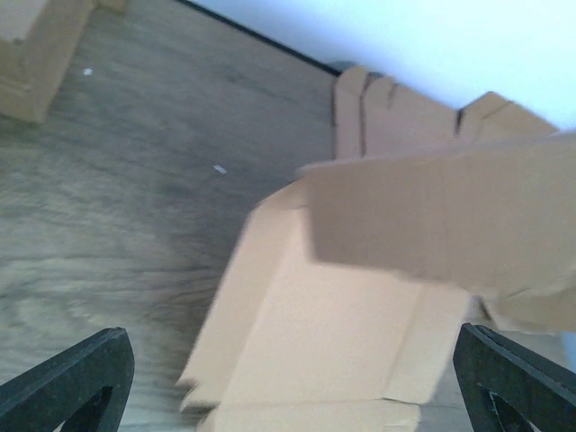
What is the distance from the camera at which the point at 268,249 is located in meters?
0.28

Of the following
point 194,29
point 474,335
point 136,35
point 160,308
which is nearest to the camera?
point 474,335

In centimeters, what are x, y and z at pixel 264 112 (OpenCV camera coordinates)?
(-3.9, -15.3, 50.3)

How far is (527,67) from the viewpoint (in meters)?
0.61

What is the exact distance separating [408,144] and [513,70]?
22.4 centimetres

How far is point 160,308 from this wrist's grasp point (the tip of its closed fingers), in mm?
304

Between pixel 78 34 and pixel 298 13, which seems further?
pixel 298 13

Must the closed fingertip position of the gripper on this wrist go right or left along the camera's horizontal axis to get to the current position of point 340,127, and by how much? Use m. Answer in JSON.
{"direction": "right", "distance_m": 0.078}

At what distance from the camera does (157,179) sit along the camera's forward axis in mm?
399

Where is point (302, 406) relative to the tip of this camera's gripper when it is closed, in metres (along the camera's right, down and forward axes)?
(0.011, 0.156, 0.262)

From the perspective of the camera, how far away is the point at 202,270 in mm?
393

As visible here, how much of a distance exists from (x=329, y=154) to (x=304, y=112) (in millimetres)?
76

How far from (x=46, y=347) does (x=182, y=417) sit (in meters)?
0.14

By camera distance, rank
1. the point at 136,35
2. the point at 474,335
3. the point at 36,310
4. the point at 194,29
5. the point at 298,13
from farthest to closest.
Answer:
the point at 298,13, the point at 194,29, the point at 136,35, the point at 36,310, the point at 474,335

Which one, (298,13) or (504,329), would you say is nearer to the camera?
(298,13)

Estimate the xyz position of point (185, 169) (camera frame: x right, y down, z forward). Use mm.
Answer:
(-126, -59, 420)

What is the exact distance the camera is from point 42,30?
301mm

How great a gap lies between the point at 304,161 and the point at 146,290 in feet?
0.90

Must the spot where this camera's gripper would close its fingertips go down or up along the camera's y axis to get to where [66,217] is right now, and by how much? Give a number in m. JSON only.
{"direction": "up", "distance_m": 0.036}

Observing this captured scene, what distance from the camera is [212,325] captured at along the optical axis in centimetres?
26.4

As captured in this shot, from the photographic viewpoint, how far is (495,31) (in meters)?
0.54

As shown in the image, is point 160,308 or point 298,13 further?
point 298,13

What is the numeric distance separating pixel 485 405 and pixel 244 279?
20.5 centimetres

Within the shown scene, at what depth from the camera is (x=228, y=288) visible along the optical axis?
0.850ft

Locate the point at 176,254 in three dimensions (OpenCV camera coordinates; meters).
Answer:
(-0.125, 0.038, 0.385)

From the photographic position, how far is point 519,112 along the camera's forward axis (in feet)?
2.35

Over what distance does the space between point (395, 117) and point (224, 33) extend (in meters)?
0.32
